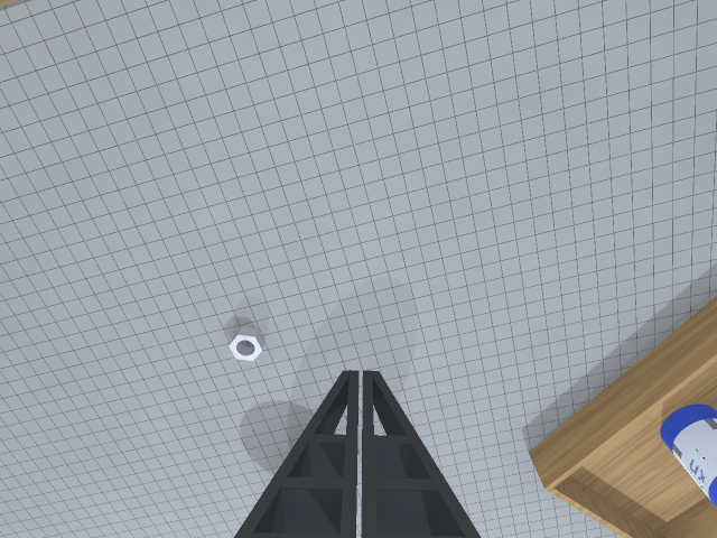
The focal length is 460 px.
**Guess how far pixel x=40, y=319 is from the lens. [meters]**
About 0.308 meters.

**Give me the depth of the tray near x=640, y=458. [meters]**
About 0.358 meters.

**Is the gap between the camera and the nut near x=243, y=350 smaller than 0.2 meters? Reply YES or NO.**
NO.

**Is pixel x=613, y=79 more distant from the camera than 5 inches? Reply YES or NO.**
YES.

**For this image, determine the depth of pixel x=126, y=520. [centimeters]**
About 38.7 centimeters.

